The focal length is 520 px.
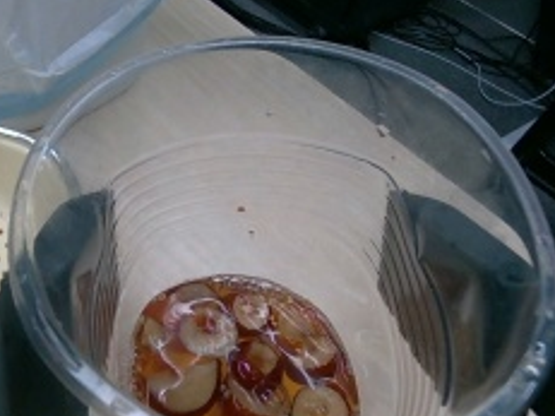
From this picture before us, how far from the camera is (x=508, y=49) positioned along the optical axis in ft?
7.402

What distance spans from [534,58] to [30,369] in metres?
2.407

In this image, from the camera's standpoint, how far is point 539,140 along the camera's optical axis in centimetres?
103.0

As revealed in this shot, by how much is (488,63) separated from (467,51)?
9.4 centimetres

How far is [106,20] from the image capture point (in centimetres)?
30.8

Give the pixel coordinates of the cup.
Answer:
(272, 205)

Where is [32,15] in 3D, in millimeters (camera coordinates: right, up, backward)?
(-135, 106, -268)

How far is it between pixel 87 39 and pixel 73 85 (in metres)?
0.037

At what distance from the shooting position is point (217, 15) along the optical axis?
0.540 metres

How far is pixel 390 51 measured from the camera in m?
1.990

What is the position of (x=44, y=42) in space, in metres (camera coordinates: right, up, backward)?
(-0.135, 0.096, -0.285)

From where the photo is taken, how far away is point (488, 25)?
228.7cm

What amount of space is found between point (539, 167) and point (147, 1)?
0.900 metres

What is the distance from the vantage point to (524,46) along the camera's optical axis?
2.226m

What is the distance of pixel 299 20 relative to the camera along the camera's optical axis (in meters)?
1.862
